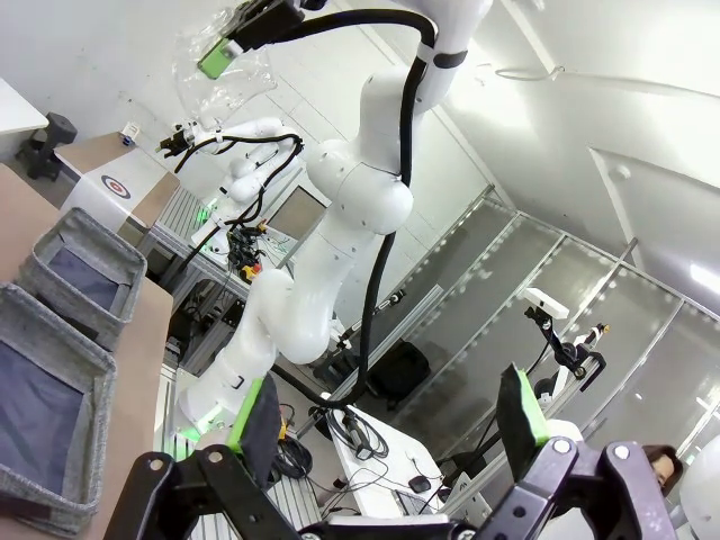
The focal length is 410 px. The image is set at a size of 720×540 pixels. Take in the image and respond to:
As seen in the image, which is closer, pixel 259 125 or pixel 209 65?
pixel 209 65

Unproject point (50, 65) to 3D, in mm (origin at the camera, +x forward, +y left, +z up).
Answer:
(2320, 2626, 1766)

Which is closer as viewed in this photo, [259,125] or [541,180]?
[259,125]

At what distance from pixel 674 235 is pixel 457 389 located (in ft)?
6.577

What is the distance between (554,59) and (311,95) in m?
2.034

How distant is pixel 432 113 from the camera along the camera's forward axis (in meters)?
3.572

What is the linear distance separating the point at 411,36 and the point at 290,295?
9.189 feet

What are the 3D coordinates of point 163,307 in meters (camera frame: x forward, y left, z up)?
(0.888, 0.477, -0.071)

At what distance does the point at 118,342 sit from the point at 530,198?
3.673 meters

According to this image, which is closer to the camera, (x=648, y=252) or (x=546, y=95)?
(x=546, y=95)

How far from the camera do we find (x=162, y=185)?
2150 mm

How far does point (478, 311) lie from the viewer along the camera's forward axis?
3.436m

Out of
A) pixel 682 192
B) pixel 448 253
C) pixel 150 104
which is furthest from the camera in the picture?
pixel 448 253

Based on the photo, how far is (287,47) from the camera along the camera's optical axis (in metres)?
2.961

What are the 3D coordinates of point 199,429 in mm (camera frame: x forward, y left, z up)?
(830, 374, -343)

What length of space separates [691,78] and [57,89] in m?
4.215

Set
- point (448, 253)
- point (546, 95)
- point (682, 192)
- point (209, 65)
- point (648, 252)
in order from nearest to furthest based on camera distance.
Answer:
1. point (209, 65)
2. point (682, 192)
3. point (546, 95)
4. point (648, 252)
5. point (448, 253)

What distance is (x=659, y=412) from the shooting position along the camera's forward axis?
5.968 ft

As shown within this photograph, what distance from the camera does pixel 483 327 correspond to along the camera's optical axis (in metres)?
3.281

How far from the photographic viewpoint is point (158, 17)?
250.3 centimetres

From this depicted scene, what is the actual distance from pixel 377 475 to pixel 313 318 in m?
0.579

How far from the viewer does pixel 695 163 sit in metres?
1.471

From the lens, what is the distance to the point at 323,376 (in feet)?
11.503
